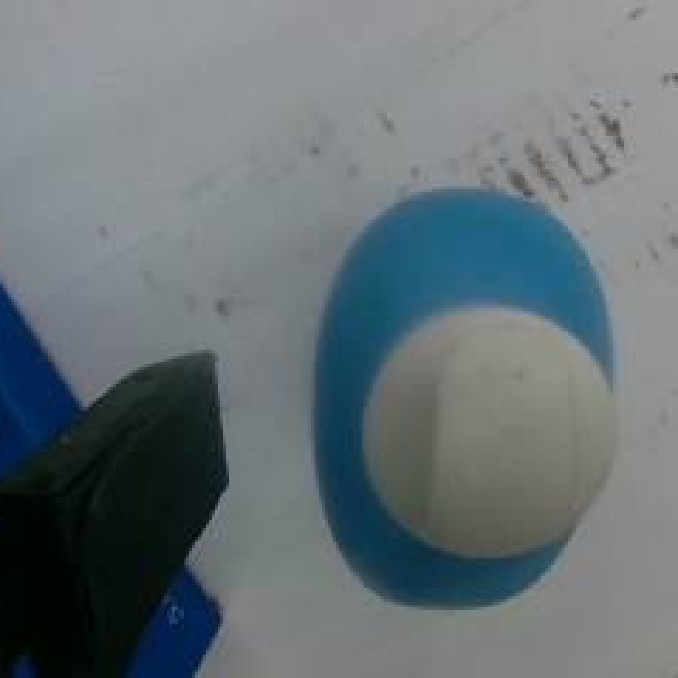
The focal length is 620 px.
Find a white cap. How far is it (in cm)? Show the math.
Position in the image: (490, 419)
Opposite edges: (363, 432), (614, 432)
Apparent span = 614 - 363 = 251 px
Real span: about 3.1 cm
Depth = focal length * real span / apparent span = 620 * 3.1 / 251 = 7.7 cm
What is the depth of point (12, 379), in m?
0.228
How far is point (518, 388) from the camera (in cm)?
7.1
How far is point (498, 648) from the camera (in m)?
0.285
